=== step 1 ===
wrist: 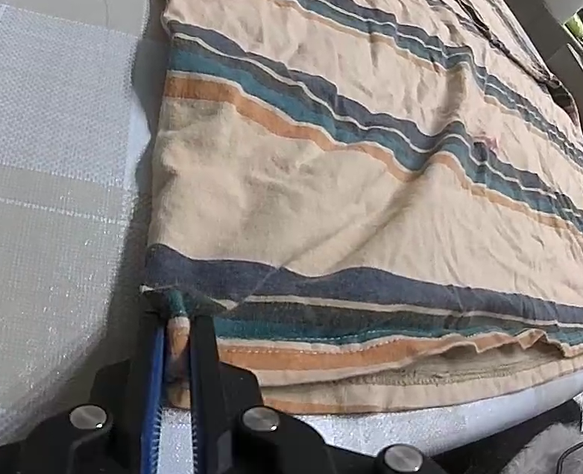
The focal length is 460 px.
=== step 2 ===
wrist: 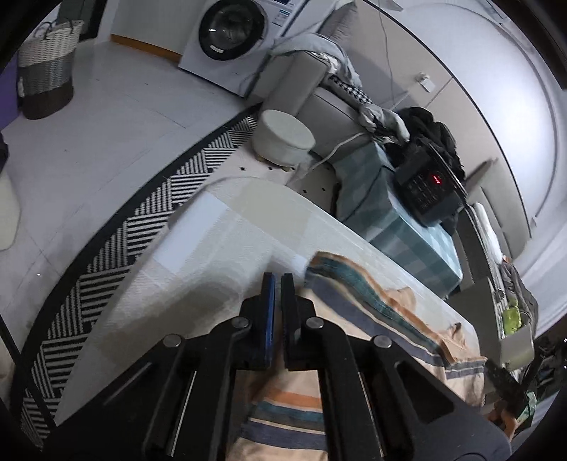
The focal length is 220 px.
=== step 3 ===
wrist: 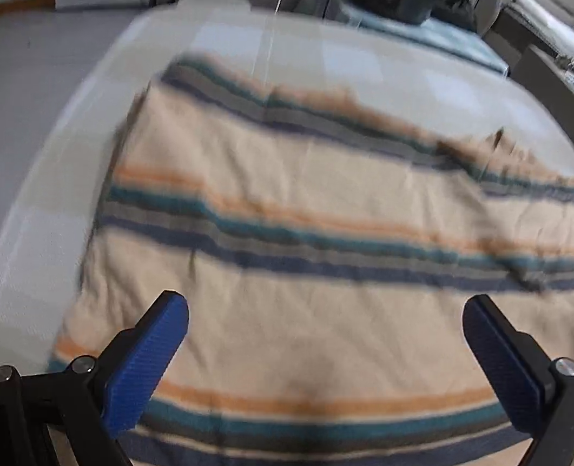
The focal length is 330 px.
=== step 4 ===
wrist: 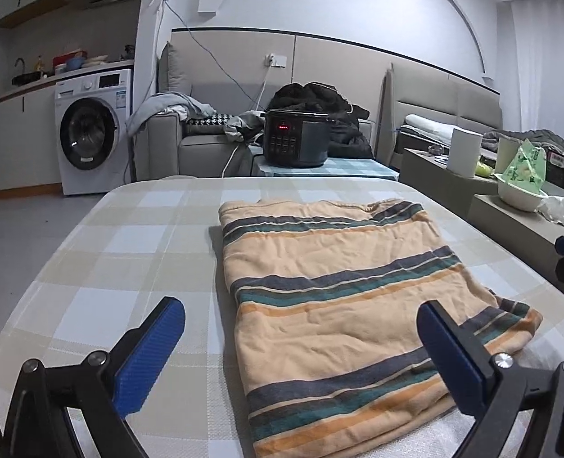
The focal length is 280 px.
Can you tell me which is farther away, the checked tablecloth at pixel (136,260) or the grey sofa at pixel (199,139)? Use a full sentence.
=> Ranking the checked tablecloth at pixel (136,260) and the grey sofa at pixel (199,139) by depth, the farther comes out as the grey sofa.
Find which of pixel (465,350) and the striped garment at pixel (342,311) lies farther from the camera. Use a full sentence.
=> Looking at pixel (465,350) and the striped garment at pixel (342,311), the one further back is the striped garment at pixel (342,311).
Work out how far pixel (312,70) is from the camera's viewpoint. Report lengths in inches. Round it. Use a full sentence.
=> From where the picture was taken, pixel (312,70) is about 96 inches away.
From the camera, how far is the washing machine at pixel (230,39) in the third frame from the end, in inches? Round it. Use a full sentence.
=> The range from the camera to the washing machine at pixel (230,39) in the third frame from the end is 45 inches.
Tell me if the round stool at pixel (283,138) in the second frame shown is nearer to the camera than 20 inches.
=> No
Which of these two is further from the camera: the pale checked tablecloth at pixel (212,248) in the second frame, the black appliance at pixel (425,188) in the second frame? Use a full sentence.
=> Between the pale checked tablecloth at pixel (212,248) in the second frame and the black appliance at pixel (425,188) in the second frame, the greater distance from the camera belongs to the black appliance.
